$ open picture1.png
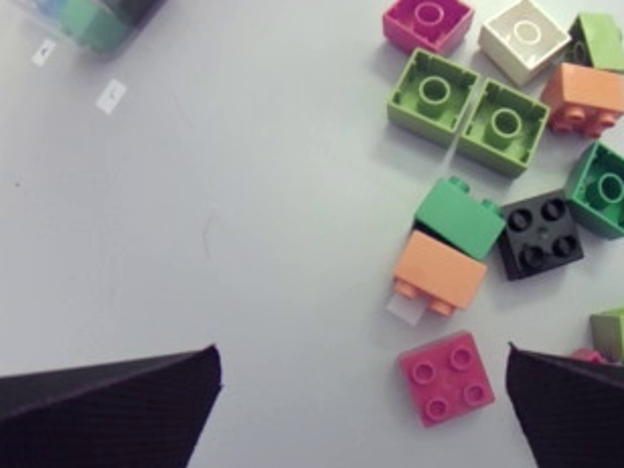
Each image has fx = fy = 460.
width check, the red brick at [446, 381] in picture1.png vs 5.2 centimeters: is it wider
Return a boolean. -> false
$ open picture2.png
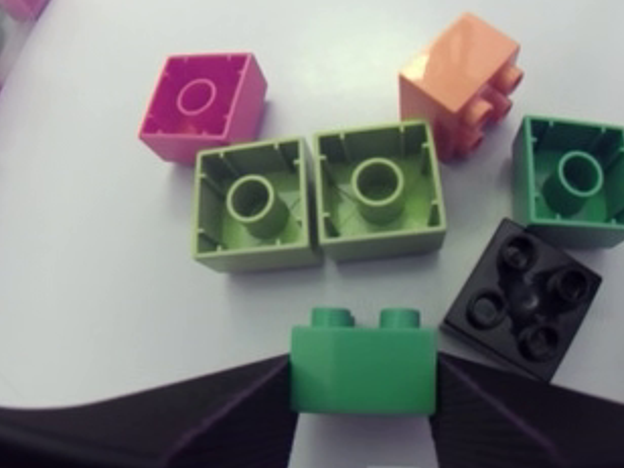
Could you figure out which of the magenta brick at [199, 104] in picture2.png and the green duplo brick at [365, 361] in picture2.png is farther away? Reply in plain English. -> Between the magenta brick at [199, 104] in picture2.png and the green duplo brick at [365, 361] in picture2.png, the greater distance from the camera belongs to the magenta brick.
